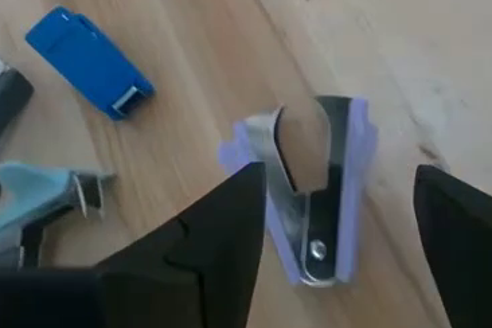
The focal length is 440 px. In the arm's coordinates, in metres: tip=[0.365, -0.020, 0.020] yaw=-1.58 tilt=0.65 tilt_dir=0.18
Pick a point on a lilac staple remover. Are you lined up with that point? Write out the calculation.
Lilac staple remover: at (324, 215)
Spot straight below the gripper: (345, 187)
Offset right in the image ~ -0.006 m
Offset up in the image ~ -0.008 m
Image right, in the arm's axes = (cos(yaw), sin(yaw)) = (cos(-1.58), sin(-1.58)) = (-0.009, -1.000)
Image up, in the arm's axes = (-sin(yaw), cos(yaw)) = (1.000, -0.009)
Move = offset right * image right + offset up * image up = -0.006 * (-0.009, -1.000) + (-0.008) * (1.000, -0.009) = (-0.008, 0.006) m
New position = tip + move = (0.365, -0.020) + (-0.008, 0.006) = (0.357, -0.014) m
Distance to move = sqrt((-0.008)**2 + 0.006**2) = 0.010 m
Lined up (within 0.02 m)? 0.010 < 0.02, so yes
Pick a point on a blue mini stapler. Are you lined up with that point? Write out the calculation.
Blue mini stapler: at (88, 63)
Spot straight below the gripper: (345, 187)
Offset right in the image ~ -0.083 m
Offset up in the image ~ 0.040 m
Image right, in the arm's axes = (cos(yaw), sin(yaw)) = (cos(-1.58), sin(-1.58)) = (-0.009, -1.000)
Image up, in the arm's axes = (-sin(yaw), cos(yaw)) = (1.000, -0.009)
Move = offset right * image right + offset up * image up = -0.083 * (-0.009, -1.000) + 0.040 * (1.000, -0.009) = (0.041, 0.083) m
New position = tip + move = (0.365, -0.020) + (0.041, 0.083) = (0.406, 0.063) m
Distance to move = sqrt(0.041**2 + 0.083**2) = 0.093 m
Lined up (within 0.02 m)? 0.093 >= 0.02, so no
